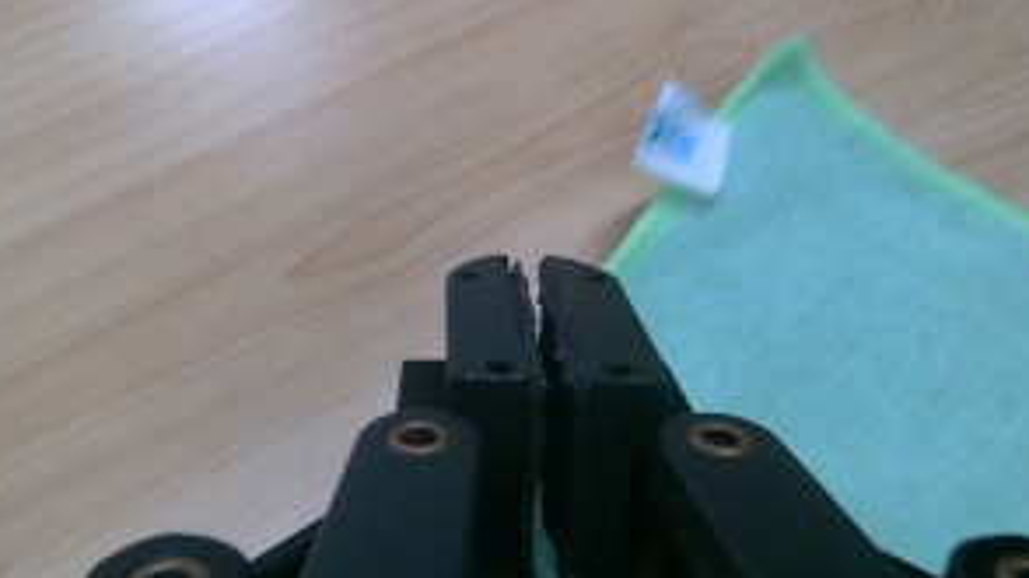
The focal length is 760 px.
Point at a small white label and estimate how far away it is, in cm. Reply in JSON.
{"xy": [684, 138], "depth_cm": 21.0}
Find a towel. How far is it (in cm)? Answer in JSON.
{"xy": [978, 376], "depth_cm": 18.2}
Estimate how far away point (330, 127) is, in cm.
20.9
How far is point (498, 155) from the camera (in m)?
0.21
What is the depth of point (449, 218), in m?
0.20
